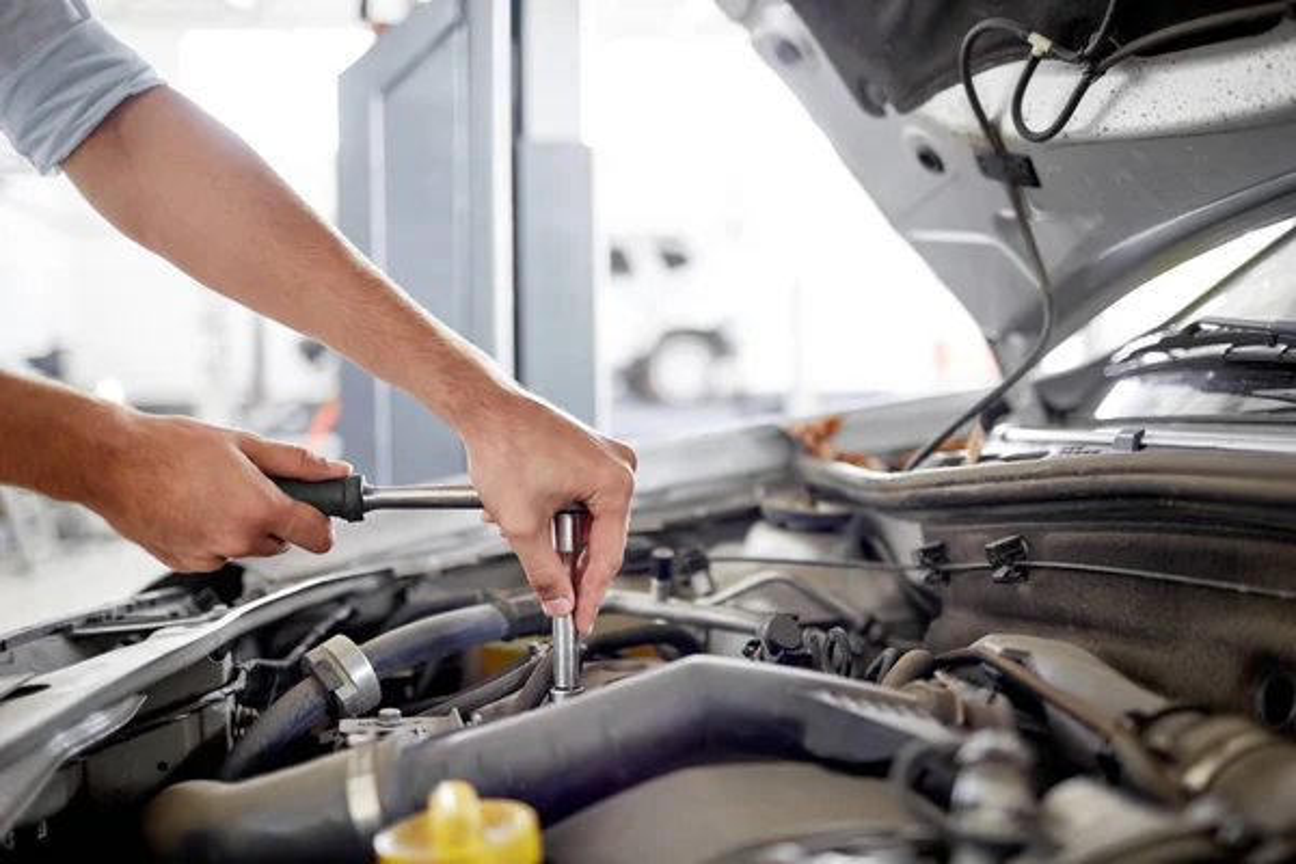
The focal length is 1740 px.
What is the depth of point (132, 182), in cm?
116.4
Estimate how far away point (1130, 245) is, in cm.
133.6
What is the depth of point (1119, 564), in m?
1.011
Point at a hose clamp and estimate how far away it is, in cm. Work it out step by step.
Position in the image: (344, 675)
Opposite edges: (320, 646), (372, 709)
Size in pixels = sqrt((372 - 320)^2 + (709 - 646)^2) = 82 px
Physical size ≈ 4.8 cm
Distance = focal length * physical size / size in pixels = 1740 * 4.8 / 82 = 101.9 cm
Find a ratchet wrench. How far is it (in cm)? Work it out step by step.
Position in the image: (456, 497)
Opposite edges: (271, 478), (575, 625)
Size in pixels = sqrt((575 - 271)^2 + (625 - 478)^2) = 338 px
Physical size ≈ 19.8 cm
Distance = focal length * physical size / size in pixels = 1740 * 19.8 / 338 = 101.9 cm
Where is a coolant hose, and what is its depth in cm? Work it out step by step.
Position in the image: (383, 666)
Opposite edges: (219, 774), (534, 597)
Size in pixels = sqrt((534 - 219)^2 + (774 - 597)^2) = 361 px
Physical size ≈ 23.3 cm
Distance = focal length * physical size / size in pixels = 1740 * 23.3 / 361 = 112.3 cm
